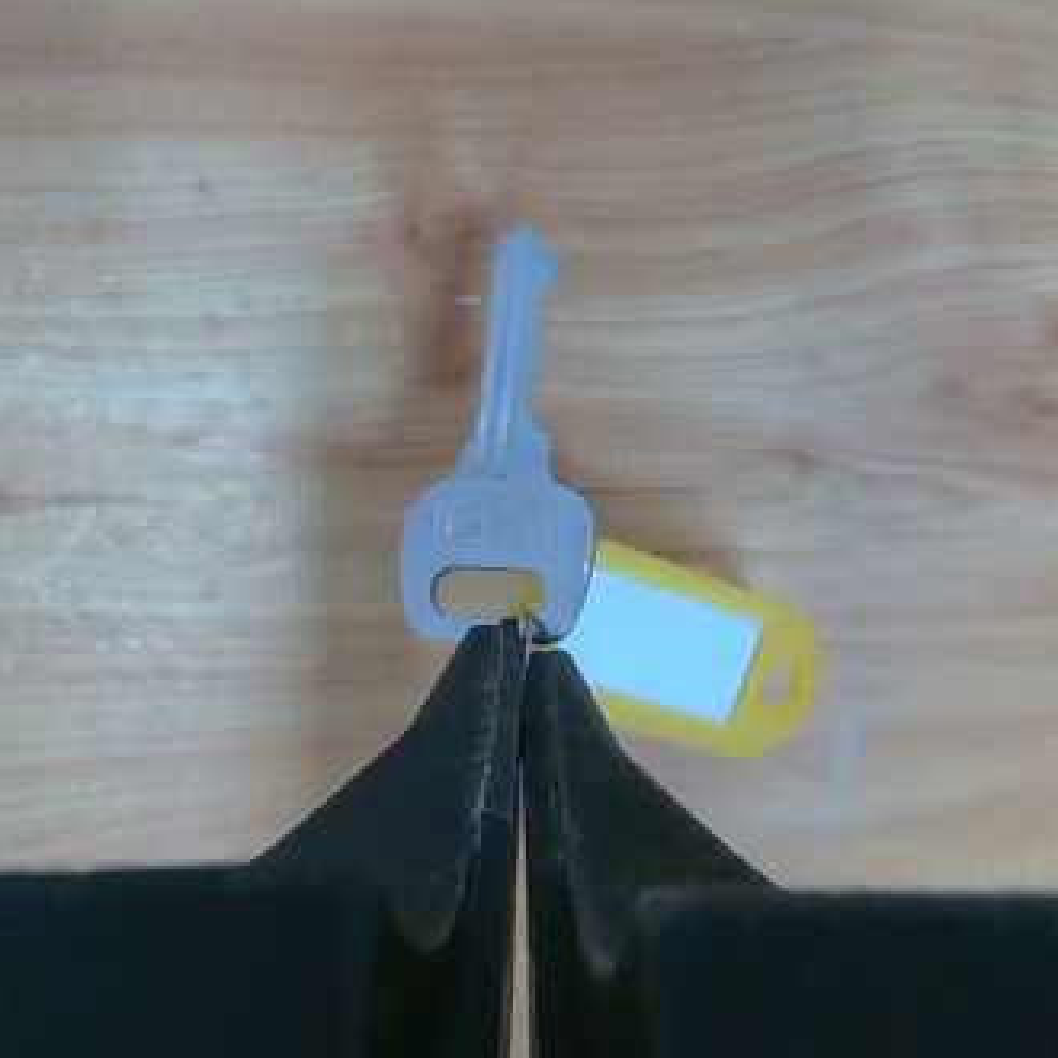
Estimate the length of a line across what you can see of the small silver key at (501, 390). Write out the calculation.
Actual size ≈ 4.6 cm
Opposite edges: (497, 567), (506, 234)
Apparent size = √((506 - 497)² + (567 - 234)²) = 333 px
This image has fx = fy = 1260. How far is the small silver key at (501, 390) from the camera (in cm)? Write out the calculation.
Depth = focal length · actual size / apparent size = 1260 · 4.6 / 333 = 17.4 cm
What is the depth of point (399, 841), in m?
0.085
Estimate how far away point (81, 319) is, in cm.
17.0
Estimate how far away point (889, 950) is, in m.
0.033
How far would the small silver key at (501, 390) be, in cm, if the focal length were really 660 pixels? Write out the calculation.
Depth = focal length · actual size / apparent size = 660 · 4.6 / 333 = 9.1 cm
